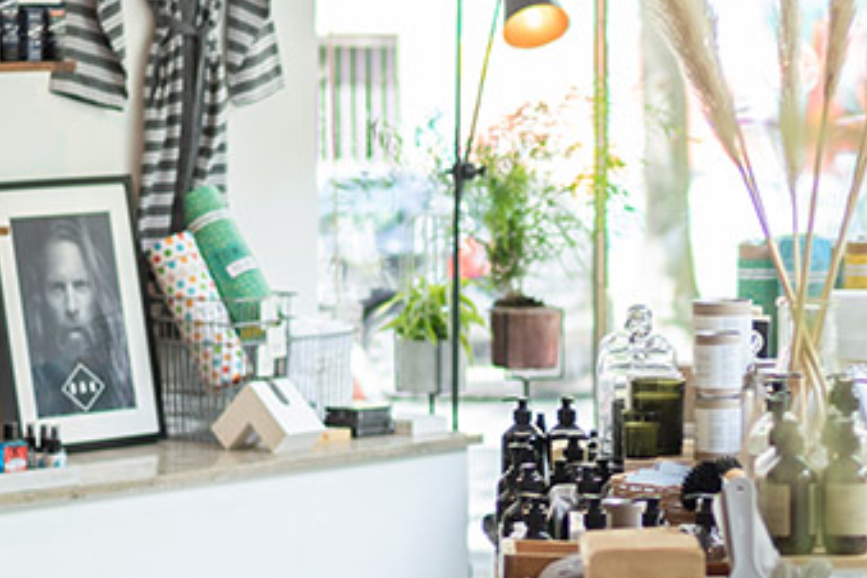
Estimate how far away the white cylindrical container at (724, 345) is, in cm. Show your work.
Edge pixels: (724, 298), (724, 392)
Real size ≈ 17.3 cm
Apparent size = 392 - 298 = 94 px
Focal length ≈ 3340 px
Distance = focal length · real size / apparent size = 3340 · 17.3 / 94 = 614.7 cm
